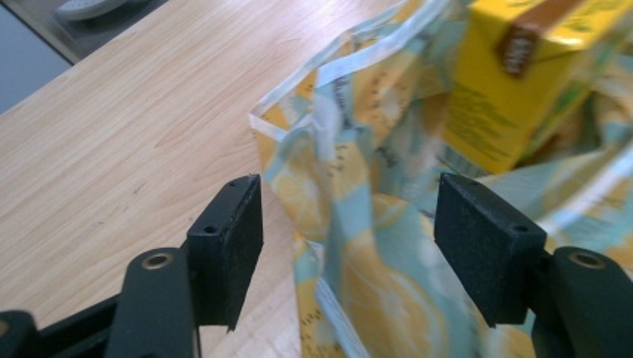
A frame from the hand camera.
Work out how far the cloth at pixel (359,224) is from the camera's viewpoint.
0.118 meters
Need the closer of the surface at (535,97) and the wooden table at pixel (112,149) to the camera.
The surface at (535,97)
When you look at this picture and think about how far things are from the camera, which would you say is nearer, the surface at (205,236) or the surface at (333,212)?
The surface at (205,236)
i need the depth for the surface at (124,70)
0.325 meters
